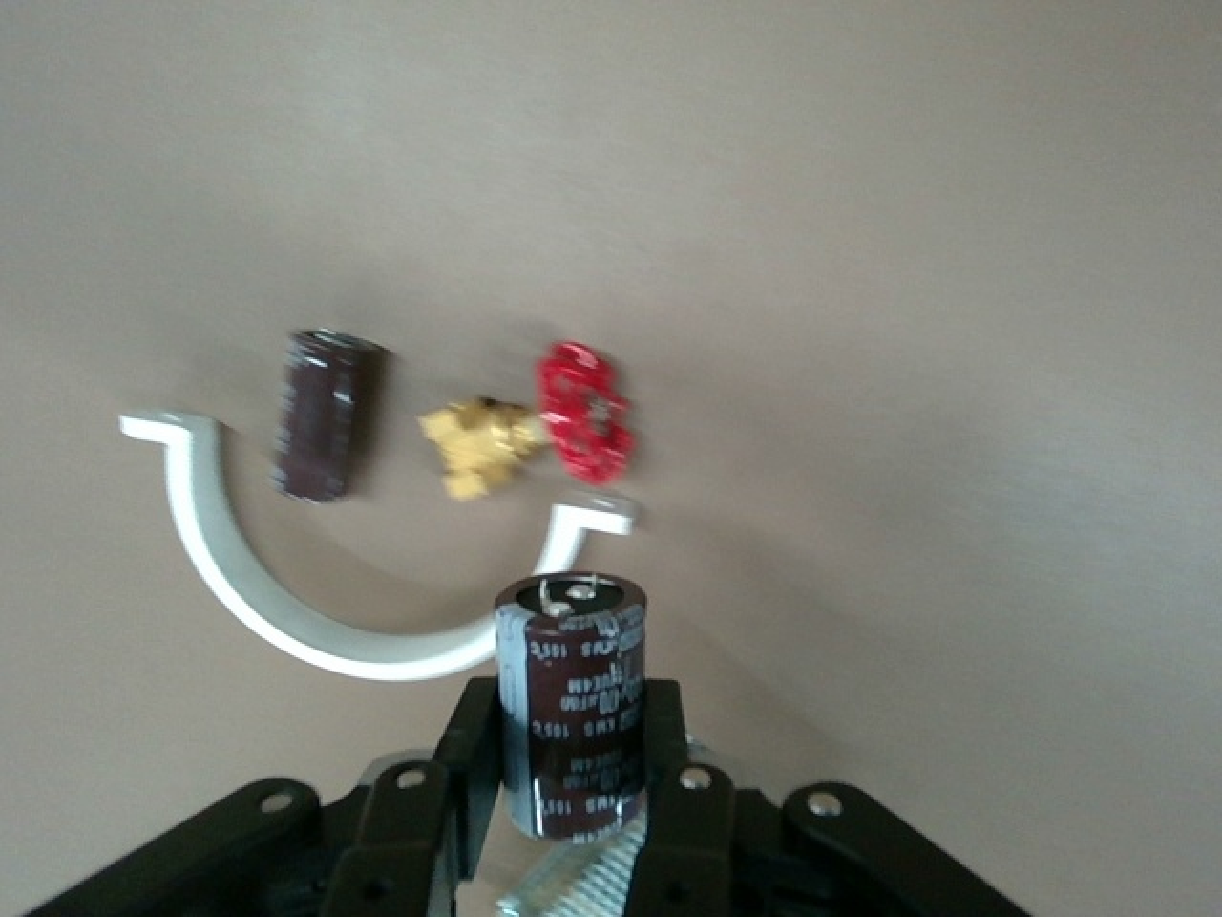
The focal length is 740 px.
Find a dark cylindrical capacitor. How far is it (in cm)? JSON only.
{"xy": [333, 367], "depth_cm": 26.7}
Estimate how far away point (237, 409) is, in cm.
30.2
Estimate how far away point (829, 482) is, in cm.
29.0
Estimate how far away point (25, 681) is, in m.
0.341
